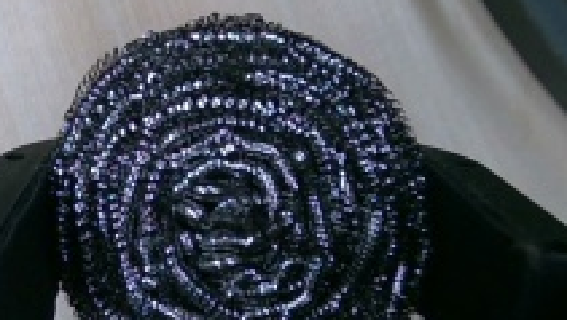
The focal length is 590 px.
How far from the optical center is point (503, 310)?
0.254ft

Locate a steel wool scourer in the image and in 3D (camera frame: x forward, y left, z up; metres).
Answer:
(237, 208), at (0.081, 0.006, -0.007)

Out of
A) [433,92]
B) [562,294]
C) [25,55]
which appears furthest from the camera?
[433,92]

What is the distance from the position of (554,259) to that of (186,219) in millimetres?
44

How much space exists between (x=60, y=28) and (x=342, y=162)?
0.327 ft

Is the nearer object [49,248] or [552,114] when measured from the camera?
[49,248]

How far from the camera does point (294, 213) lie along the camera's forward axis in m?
0.083

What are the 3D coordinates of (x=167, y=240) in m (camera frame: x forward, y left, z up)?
(0.080, 0.016, -0.011)

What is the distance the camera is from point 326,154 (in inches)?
3.29

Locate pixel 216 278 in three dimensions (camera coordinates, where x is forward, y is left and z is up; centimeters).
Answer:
(8.1, 1.0, -1.6)

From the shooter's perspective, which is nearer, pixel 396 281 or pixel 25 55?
pixel 396 281

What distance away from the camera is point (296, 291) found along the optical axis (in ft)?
0.276

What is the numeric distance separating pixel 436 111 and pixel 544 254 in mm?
100

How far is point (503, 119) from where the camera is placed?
0.567 feet

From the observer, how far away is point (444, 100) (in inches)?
6.68

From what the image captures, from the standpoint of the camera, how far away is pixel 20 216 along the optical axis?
0.071 meters

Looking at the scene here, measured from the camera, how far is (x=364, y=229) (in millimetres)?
86

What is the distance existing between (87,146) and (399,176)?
0.045 meters
